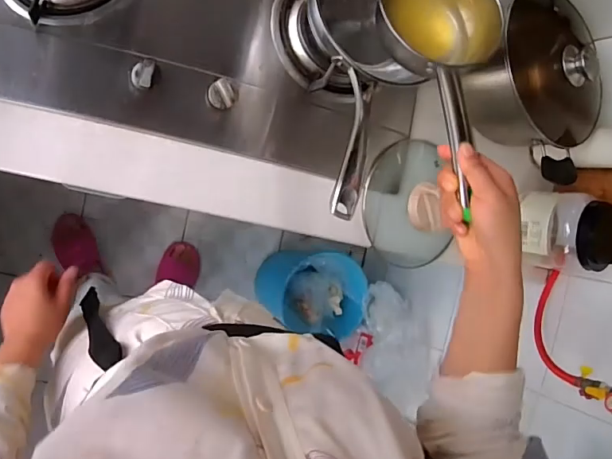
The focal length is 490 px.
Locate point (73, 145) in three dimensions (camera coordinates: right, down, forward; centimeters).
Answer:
(-28.5, -10.4, 54.6)

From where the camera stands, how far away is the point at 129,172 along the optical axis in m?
0.580

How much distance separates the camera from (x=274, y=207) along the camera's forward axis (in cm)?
66.6

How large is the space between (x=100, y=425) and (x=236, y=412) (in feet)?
0.308

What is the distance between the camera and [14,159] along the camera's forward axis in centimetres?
51.8

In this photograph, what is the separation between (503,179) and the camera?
16.55 inches

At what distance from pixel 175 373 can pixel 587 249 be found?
2.187ft

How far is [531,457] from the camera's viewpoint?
1.166ft

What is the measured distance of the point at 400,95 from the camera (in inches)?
29.24

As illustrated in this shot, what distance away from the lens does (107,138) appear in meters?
0.563

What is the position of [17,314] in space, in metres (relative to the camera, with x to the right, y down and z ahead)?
(-0.307, 0.091, 0.451)

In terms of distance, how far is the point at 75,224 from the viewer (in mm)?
1215

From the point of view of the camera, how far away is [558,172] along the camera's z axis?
0.700m

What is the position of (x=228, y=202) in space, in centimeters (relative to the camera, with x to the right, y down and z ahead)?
(-10.1, -3.5, 63.3)
